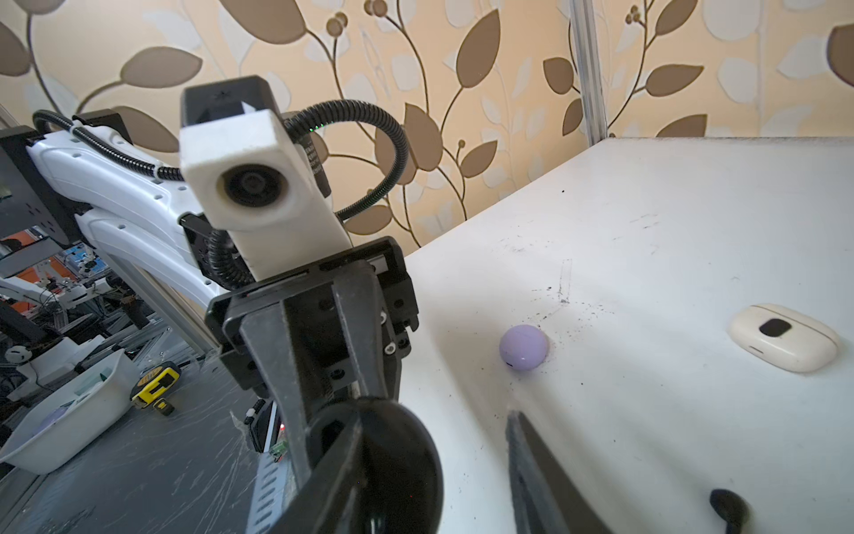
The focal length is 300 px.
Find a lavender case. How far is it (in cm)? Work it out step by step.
Location: (524, 346)
Endpoints: (511, 366), (537, 328)
Span in pixels = sqrt((537 - 511)^2 + (366 - 328)^2) = 46 px
True span: about 4.7 cm
Depth = focal length * true span / span in pixels = 300 * 4.7 / 46 = 30.7 cm
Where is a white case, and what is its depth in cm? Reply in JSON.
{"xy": [784, 336], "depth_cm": 22.1}
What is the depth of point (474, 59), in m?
0.639
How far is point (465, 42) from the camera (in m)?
0.621
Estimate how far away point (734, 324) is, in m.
0.248
